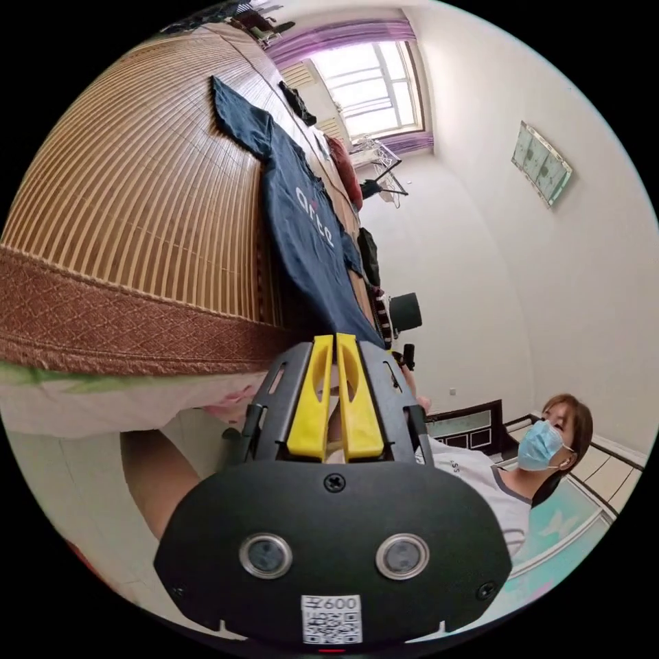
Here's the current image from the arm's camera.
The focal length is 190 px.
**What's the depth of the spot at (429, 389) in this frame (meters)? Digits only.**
3.00

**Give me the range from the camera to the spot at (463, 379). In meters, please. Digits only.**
2.77

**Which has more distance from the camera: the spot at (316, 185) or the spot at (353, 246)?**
spot at (353, 246)

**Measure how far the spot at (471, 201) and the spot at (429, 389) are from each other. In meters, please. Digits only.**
3.72

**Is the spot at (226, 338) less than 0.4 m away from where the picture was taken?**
yes

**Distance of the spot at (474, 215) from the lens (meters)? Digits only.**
2.65

